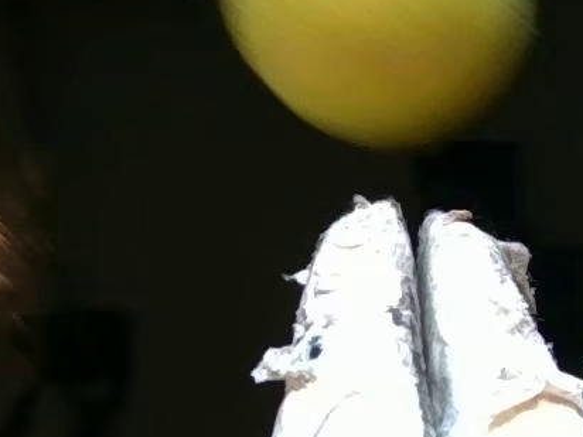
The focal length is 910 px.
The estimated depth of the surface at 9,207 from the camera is 26 centimeters.
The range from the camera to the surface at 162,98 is 26 centimeters.
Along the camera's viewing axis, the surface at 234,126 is 25 centimeters out.
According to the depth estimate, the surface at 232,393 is 24 centimeters from the camera.
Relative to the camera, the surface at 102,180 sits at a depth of 25 centimeters.
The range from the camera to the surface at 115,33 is 27 centimeters.
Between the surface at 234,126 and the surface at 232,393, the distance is 7 centimeters.
